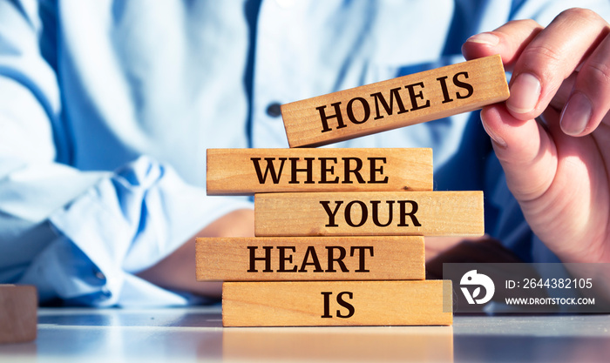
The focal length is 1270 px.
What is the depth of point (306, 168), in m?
0.425
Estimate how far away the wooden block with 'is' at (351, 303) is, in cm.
41.8
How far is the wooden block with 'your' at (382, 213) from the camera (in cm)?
42.1
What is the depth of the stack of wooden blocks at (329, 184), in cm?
42.1
